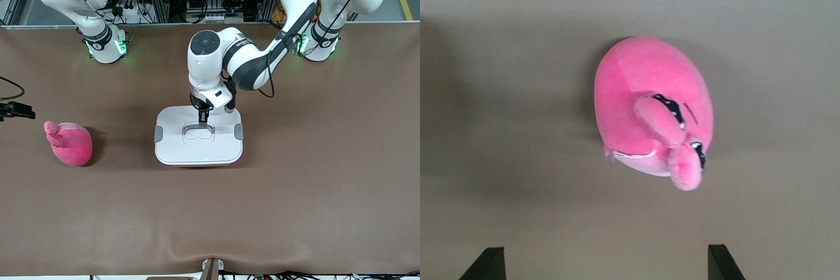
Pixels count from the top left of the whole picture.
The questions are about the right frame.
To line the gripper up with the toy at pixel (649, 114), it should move 1.2 in right and 2.0 in up.
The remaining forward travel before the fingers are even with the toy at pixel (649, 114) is 7.0 in.
